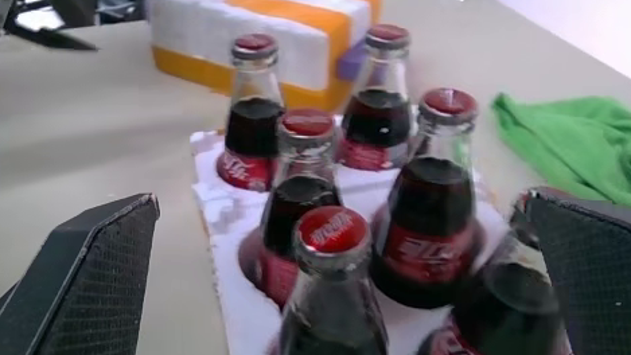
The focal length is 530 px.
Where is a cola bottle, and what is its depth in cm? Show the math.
Location: (248, 159)
Edges: (243, 189), (263, 34)
Apparent span = √((263 - 243)² + (189 - 34)²) = 156 px
Actual span ≈ 10.2 cm
Depth = focal length × actual span / apparent span = 530 × 10.2 / 156 = 34.7 cm
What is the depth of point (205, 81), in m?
0.663
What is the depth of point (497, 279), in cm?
21.5
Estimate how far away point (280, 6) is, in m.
0.603
